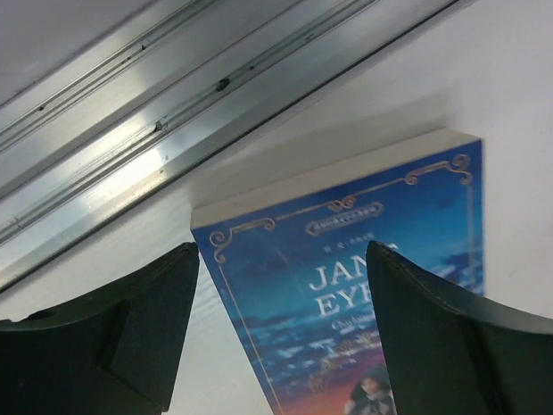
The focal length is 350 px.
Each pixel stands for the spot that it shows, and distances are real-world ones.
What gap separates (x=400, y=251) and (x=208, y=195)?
0.107 m

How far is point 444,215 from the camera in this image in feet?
0.588

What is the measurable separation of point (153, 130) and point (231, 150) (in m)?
0.039

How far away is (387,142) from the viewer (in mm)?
189

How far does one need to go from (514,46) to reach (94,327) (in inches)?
8.84

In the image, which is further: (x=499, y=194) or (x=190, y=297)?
(x=499, y=194)

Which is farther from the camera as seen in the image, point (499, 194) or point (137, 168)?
point (499, 194)

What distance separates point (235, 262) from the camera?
0.175 metres

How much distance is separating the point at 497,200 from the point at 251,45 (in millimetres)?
175

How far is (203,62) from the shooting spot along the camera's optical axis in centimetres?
16.6

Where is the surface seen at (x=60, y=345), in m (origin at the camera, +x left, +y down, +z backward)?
(0.037, 0.024, -0.059)

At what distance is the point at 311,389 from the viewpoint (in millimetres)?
219

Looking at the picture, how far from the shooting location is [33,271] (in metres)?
0.188

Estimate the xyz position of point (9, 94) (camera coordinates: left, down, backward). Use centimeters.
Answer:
(11.9, -5.1, -15.5)

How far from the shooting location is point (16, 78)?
151mm

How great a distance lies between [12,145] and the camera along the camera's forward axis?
0.164 meters

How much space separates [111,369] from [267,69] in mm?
143

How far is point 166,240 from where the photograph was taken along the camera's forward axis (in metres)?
0.191

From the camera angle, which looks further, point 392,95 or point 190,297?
point 392,95

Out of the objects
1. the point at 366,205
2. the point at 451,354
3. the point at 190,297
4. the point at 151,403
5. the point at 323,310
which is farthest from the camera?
the point at 323,310

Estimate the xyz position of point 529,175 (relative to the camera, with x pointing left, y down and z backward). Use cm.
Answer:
(-15.8, -2.0, -21.4)

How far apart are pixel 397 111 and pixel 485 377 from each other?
150 mm

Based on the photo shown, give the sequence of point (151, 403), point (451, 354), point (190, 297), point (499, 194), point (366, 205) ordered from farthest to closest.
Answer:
point (499, 194) > point (366, 205) > point (190, 297) > point (151, 403) > point (451, 354)
